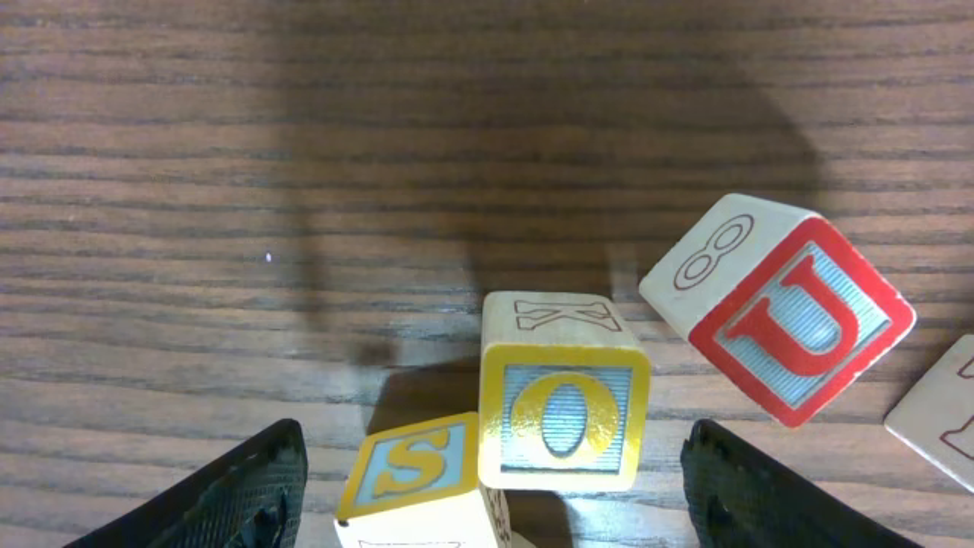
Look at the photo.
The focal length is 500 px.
How far are the fingers' ends from the yellow-faced cube located at [563, 356]? Answer in a sentence.
The fingertips are 1.0 inches from the yellow-faced cube located at [563, 356].
Should you shift left or right to be lined up with the red-lettered cube located at [766, 289]? Answer in a sentence.
Pretty sure it's right.
How far away from the viewer does the red-lettered cube located at [766, 289] sit? Tell me briefly.
About 3.3 inches.
